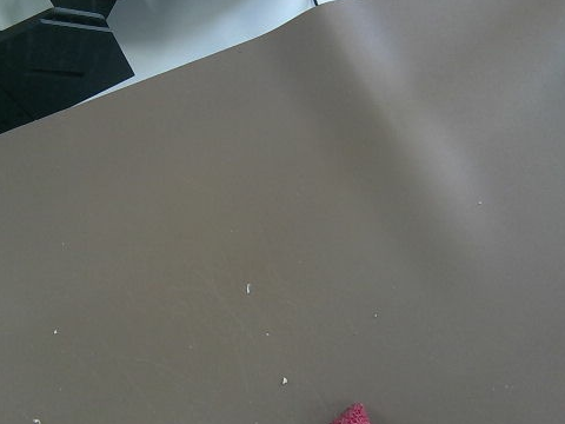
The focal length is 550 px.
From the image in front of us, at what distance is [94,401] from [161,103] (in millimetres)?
238

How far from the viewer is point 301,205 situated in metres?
0.428

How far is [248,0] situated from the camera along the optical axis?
607mm

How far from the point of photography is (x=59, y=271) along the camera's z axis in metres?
0.418

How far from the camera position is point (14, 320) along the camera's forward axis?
1.338 feet

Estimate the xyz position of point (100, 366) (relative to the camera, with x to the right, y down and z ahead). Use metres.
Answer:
(-0.132, 0.112, 0.396)

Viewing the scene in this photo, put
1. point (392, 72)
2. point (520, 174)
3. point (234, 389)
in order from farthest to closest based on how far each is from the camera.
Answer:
point (392, 72) > point (520, 174) > point (234, 389)

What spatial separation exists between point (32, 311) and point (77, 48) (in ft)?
0.737

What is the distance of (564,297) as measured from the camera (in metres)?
0.402

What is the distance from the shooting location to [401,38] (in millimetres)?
468

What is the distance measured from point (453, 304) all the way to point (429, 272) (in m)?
0.029

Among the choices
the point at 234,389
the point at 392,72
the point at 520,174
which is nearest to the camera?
the point at 234,389

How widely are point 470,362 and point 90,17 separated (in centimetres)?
40.5

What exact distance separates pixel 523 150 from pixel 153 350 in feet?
1.064

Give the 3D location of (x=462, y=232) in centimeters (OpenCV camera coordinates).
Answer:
(13.7, 1.6, 41.8)

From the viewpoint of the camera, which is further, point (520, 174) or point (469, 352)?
point (520, 174)

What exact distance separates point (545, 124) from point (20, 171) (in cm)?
42.7

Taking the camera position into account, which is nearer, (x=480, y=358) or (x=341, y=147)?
(x=480, y=358)

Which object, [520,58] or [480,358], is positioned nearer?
[480,358]

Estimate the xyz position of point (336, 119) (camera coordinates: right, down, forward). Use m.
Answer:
(0.044, -0.076, 0.448)

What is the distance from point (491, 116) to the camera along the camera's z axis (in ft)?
1.463

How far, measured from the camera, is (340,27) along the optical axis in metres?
0.467

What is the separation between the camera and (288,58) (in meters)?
0.464
